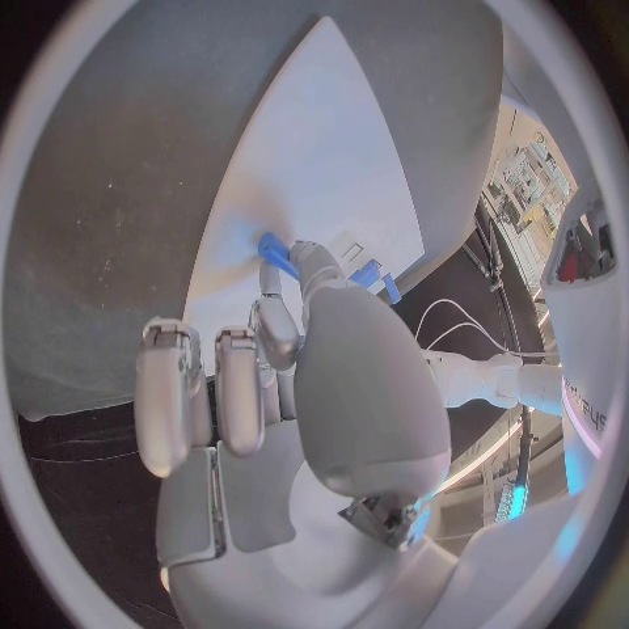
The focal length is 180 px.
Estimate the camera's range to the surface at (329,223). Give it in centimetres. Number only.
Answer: 13
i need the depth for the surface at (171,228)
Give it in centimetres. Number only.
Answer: 8
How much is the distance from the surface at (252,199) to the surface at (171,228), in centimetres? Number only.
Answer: 5
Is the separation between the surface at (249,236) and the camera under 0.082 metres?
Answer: no
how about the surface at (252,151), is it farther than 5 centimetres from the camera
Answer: yes
